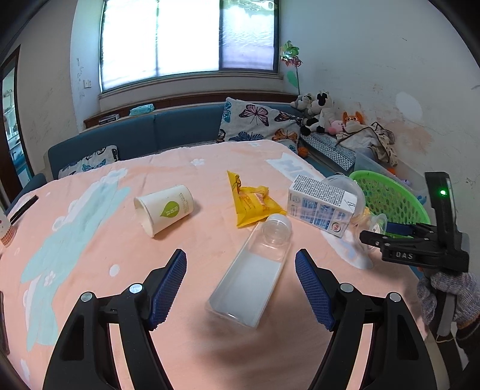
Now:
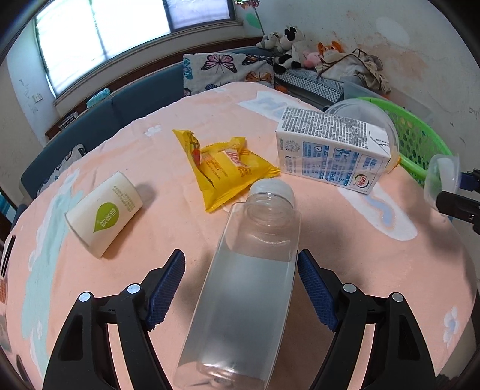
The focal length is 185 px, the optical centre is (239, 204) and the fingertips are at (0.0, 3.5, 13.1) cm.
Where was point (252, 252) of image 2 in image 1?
[261, 254]
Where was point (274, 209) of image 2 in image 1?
[278, 231]
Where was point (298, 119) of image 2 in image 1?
[303, 183]
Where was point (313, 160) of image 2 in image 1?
[308, 210]
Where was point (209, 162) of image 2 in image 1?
[244, 197]
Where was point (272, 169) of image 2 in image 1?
[282, 210]
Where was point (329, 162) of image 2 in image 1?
[317, 212]
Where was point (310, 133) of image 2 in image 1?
[308, 193]
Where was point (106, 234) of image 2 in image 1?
[165, 221]
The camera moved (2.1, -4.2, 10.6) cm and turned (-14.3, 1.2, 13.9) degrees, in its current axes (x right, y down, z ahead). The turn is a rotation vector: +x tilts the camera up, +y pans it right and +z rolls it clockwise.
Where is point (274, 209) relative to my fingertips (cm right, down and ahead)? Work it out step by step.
In image 1: (278, 231)
Lens distortion: small
Corrected for the turn = (278, 231) rotated by (14.3, -1.2, -13.9) degrees = (274, 175)
Parallax in y = 175 - 209 = -34 px
Pixels from centre = 175 - 204 = -29 px
Depth = (focal length × move down - pixels from centre × move ahead) / parallax = (185 × (-4.2) - (-29) × 10.6) / (-34) = (-777 - (-307.4)) / (-34) = -469.6 / (-34) = 13.8 cm
Right of the camera = (x - centre x) × depth / focal length = (274 - 239) × 13.8 / 185 = 2.6 cm
Down from the camera = (y - centre y) × depth / focal length = (209 - 204) × 13.8 / 185 = 0.4 cm
Offset = (right, down, depth) - fingertips = (2.6, 0.4, 13.8) - (0.0, 3.5, 13.1) = (2.6, -3.1, 0.7) cm
Between the fingers? no
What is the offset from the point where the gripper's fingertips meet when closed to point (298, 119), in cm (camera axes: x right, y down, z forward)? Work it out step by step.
In image 1: (303, 183)
Lens distortion: too large to triangulate
Estimated depth ≈ 15.1 cm
Right of the camera ≈ 5.4 cm
Down from the camera ≈ -7.8 cm
Offset = (right, down, depth) - fingertips = (5.4, -7.8, 15.1) - (0.0, 3.5, 13.1) = (5.4, -11.3, 2.0) cm
Between the fingers? no
